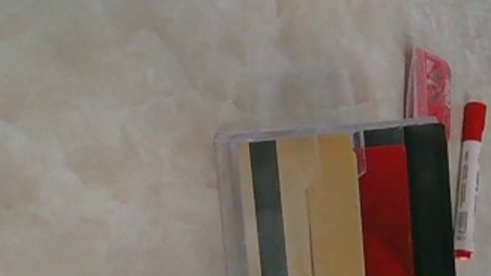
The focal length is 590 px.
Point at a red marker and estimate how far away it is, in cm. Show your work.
Pixel: (475, 110)
Opposite edges: (463, 259), (476, 102)
Size in the image = √((476 - 463)² + (259 - 102)²) = 158 px
Real size ≈ 14.3 cm
Distance from the camera = focal length × real size / size in the image = 590 × 14.3 / 158 = 53.4 cm
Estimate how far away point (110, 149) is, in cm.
23.7
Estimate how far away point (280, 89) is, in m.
0.325
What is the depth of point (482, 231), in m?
0.576
